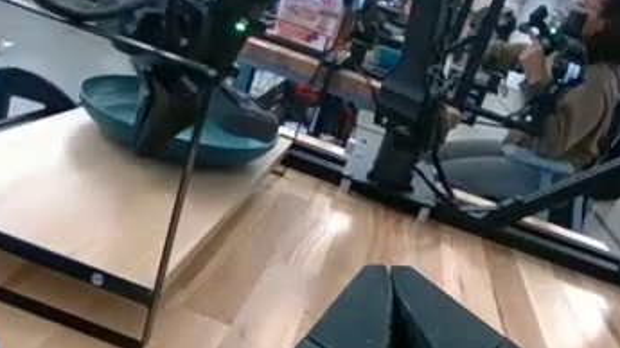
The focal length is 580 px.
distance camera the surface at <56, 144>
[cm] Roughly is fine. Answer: around 51 centimeters
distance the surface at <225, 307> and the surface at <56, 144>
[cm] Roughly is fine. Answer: around 21 centimeters
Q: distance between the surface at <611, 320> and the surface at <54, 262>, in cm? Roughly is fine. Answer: around 57 centimeters
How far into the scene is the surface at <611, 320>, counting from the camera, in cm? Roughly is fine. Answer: around 63 centimeters
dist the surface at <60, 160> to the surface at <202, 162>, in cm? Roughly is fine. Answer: around 13 centimeters
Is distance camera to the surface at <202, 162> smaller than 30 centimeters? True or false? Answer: false
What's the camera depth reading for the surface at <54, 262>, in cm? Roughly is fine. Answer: around 36 centimeters
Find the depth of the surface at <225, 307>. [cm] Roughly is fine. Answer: around 44 centimeters
